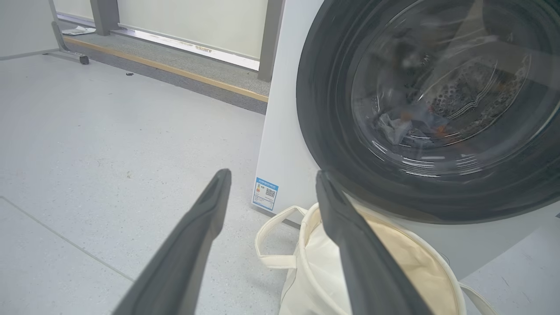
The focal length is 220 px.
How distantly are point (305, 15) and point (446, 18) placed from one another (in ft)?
0.701

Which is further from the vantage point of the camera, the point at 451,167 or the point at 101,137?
the point at 101,137

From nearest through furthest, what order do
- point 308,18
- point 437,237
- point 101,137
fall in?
1. point 308,18
2. point 437,237
3. point 101,137

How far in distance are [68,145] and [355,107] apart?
3.425ft

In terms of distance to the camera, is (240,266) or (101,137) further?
(101,137)

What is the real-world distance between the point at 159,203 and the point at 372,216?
2.019 feet

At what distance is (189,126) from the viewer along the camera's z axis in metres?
1.026

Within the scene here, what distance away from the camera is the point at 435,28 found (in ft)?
1.065

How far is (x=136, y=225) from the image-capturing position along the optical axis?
59.9 cm

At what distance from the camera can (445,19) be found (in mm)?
311

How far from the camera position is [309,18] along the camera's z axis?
0.338 meters

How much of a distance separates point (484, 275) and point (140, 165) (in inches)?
47.18

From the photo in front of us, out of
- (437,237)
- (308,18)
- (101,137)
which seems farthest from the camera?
(101,137)

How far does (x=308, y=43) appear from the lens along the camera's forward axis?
1.108 feet

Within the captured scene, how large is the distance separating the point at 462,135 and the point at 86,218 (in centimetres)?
94.8

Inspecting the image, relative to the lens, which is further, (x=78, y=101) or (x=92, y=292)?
(x=78, y=101)

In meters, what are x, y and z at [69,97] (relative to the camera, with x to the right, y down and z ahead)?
(-1.087, -0.277, 1.075)

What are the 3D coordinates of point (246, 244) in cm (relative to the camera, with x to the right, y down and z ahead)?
(-9.1, 26.0, 59.6)

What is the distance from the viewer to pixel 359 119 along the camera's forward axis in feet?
1.429

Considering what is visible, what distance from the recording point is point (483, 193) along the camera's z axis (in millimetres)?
364

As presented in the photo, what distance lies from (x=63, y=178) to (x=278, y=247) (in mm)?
739

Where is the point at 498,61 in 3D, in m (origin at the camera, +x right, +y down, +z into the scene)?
(0.343, -0.140, 0.317)

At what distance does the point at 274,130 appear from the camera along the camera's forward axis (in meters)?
0.491
